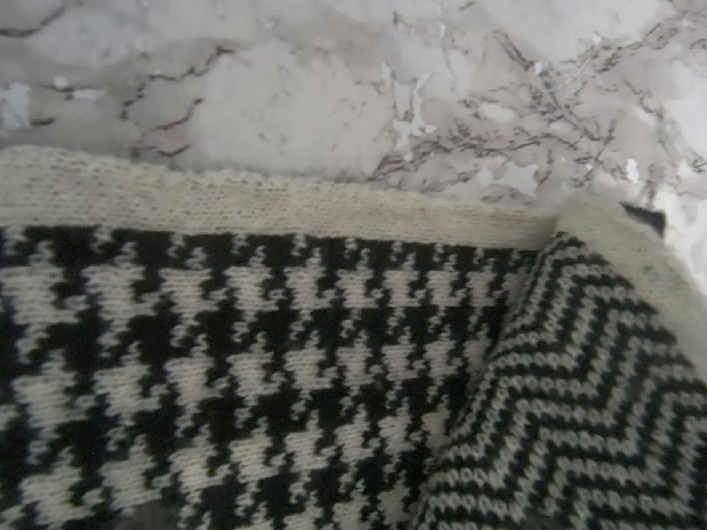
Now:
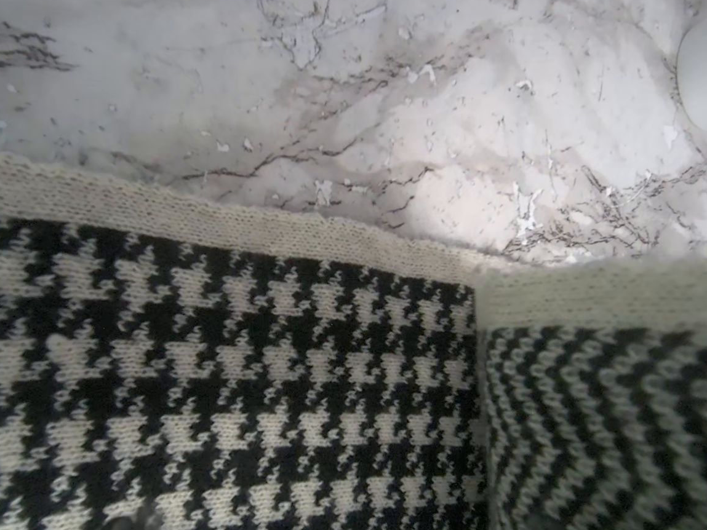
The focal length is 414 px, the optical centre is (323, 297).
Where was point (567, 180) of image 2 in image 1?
[472, 55]
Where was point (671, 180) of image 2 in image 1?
[630, 45]
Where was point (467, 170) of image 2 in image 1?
[298, 48]
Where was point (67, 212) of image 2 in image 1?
out of view
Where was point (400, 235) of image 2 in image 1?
[176, 166]
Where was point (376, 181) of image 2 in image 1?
[122, 77]
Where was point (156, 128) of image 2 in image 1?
out of view
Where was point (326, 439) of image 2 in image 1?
[85, 505]
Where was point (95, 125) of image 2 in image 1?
out of view
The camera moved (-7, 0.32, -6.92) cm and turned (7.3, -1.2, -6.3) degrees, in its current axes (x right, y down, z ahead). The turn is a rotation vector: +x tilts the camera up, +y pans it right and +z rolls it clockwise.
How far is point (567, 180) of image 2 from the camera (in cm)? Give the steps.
Same point in image 1: (472, 55)
Lens distortion: small, but non-square pixels can throw off triangulation
Depth by eye: about 23.3 cm
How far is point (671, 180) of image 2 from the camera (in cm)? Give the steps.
Same point in image 1: (630, 45)
Lens distortion: small, but non-square pixels can throw off triangulation
Depth by eye: about 27.0 cm
